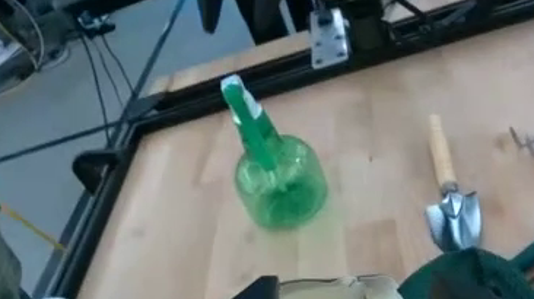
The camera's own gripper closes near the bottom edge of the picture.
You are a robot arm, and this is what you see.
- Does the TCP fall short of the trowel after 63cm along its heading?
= no
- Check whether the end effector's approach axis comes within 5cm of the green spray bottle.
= no
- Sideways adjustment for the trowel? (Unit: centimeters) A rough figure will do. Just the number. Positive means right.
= +11
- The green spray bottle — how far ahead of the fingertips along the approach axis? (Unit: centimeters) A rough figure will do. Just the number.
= 33
